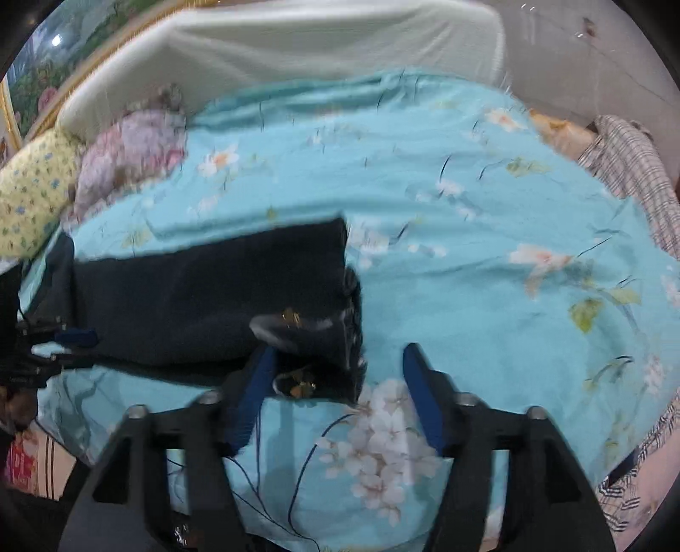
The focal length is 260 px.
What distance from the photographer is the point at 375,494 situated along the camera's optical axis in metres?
0.094

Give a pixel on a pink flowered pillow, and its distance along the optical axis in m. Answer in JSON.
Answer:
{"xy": [131, 157], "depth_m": 0.422}

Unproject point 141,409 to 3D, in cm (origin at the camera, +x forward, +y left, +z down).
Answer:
(6.0, 6.5, 4.3)

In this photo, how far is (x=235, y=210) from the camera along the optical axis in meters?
0.274

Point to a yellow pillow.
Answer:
[34, 191]

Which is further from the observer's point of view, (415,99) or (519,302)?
(415,99)

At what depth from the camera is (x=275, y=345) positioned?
0.414 ft

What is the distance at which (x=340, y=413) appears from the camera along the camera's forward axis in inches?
4.86

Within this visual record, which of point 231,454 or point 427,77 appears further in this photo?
point 427,77

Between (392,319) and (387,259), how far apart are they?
0.051 meters

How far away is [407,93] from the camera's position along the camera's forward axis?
43.4cm

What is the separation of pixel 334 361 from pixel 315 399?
2.5 cm

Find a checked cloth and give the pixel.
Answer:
(629, 170)

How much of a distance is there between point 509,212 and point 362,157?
7.44 inches

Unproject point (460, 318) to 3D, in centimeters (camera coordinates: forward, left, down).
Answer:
(14.6, -7.5, 2.4)

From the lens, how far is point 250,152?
0.404 metres

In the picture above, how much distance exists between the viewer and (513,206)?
20.8 centimetres

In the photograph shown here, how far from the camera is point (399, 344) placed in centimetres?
14.5

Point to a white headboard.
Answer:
(298, 46)

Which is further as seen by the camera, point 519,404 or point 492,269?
point 492,269

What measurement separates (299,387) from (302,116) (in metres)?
0.533
